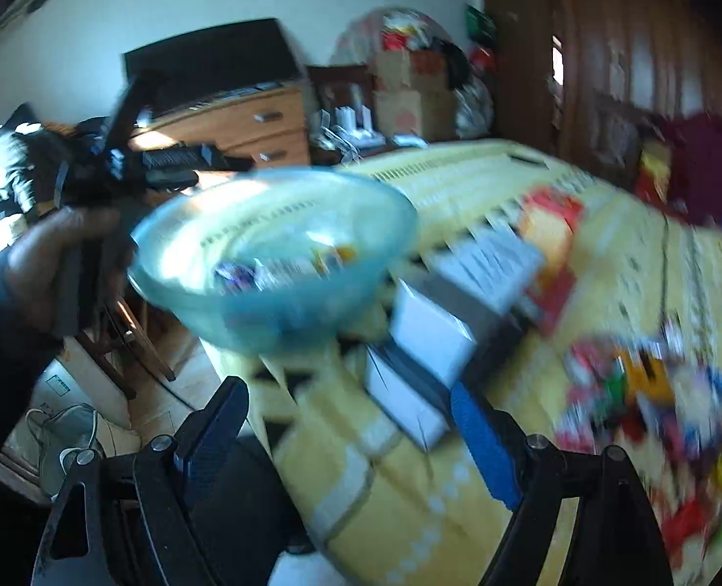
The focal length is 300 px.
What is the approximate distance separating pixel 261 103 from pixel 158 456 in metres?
1.311

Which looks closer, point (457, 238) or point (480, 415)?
point (480, 415)

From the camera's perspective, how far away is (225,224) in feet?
1.708

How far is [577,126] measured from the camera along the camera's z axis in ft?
4.540

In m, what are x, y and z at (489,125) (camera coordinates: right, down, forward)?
(1.194, -1.547, 2.276)

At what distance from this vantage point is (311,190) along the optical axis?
1.584 ft

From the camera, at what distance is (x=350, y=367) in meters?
0.292

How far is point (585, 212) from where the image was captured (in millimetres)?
614

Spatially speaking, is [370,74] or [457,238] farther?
[370,74]

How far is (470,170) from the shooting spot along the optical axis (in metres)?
0.796

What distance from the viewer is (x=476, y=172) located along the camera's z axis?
0.785m

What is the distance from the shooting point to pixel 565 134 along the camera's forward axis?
1.490 m

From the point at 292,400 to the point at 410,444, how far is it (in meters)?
0.120

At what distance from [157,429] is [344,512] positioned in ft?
2.951

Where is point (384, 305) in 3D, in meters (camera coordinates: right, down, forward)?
(0.029, 0.015, 0.365)

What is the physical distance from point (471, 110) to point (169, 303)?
7.150ft

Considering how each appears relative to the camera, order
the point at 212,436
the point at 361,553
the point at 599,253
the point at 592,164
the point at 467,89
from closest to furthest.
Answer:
the point at 212,436 → the point at 361,553 → the point at 599,253 → the point at 592,164 → the point at 467,89

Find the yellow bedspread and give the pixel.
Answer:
[621,269]
